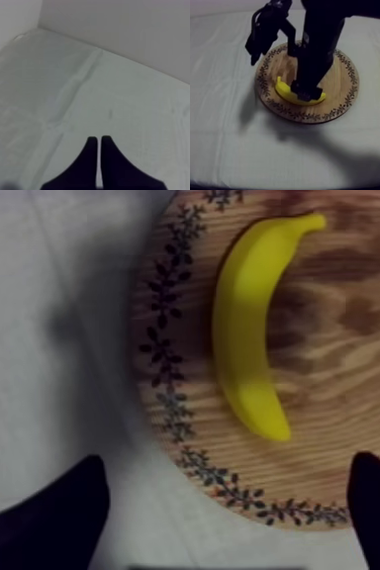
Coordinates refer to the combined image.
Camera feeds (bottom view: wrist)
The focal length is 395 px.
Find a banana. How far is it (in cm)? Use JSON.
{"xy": [247, 333], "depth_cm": 21.6}
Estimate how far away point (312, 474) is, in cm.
28.0
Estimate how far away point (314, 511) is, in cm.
28.6
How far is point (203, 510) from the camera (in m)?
0.281
